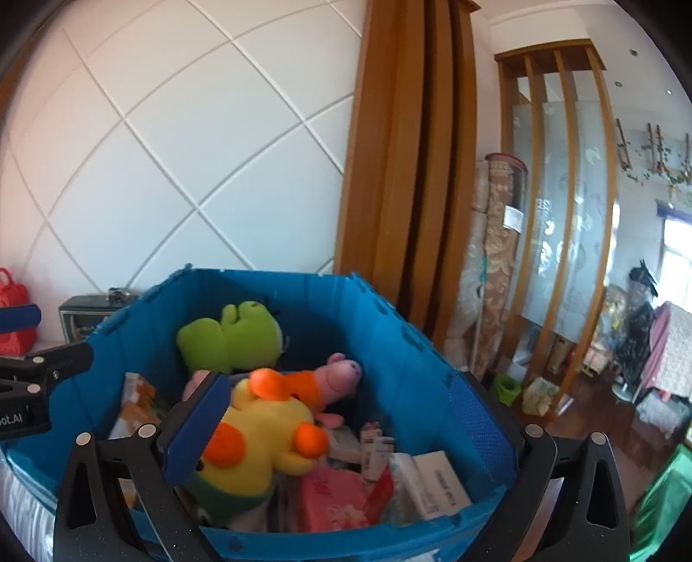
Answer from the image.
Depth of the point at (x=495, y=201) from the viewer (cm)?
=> about 93.8 cm
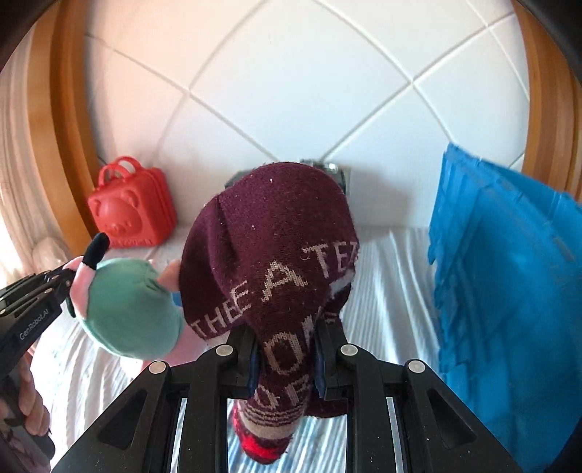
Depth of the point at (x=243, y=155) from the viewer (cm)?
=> about 58.1 cm
